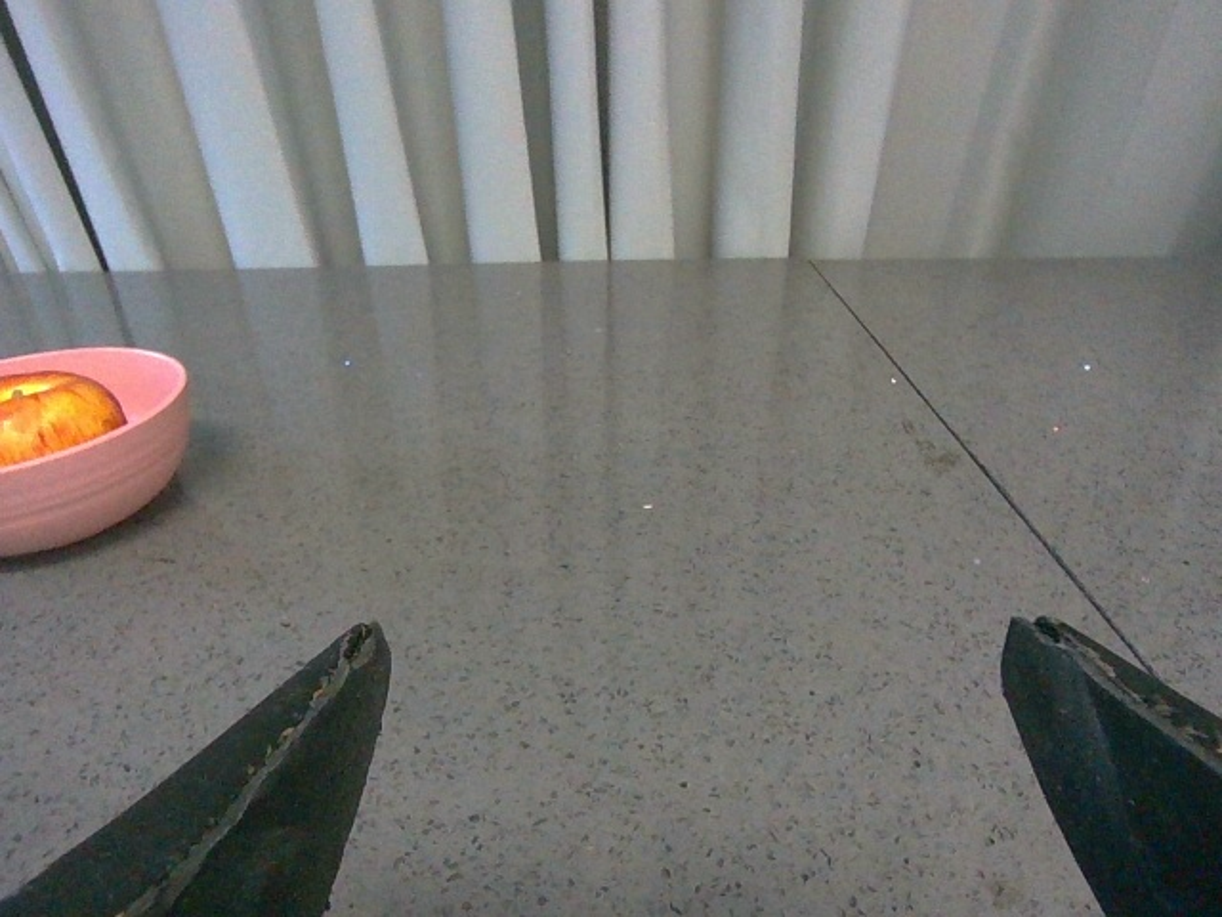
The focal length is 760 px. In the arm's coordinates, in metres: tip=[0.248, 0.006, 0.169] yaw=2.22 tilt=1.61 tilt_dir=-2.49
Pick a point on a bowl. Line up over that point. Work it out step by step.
Bowl: at (86, 480)
Spot straight below the gripper: below the picture
Error right in the picture ~ -0.217 m
Error up in the picture ~ 0.180 m
Picture right, in the arm's axes = (cos(yaw), sin(yaw)) = (cos(2.22), sin(2.22)) = (-0.605, 0.797)
Picture up, in the arm's axes = (-sin(yaw), cos(yaw)) = (-0.797, -0.605)
Move = error right * picture right + error up * picture up = -0.217 * (-0.605, 0.797) + 0.180 * (-0.797, -0.605) = (-0.012, -0.282) m
Target = tip + move = (0.248, 0.006) + (-0.012, -0.282) = (0.236, -0.276) m
Distance to move = sqrt((-0.012)**2 + (-0.282)**2) = 0.282 m
Lined up before the move (within 0.02 m)? 0.282 >= 0.02, so no
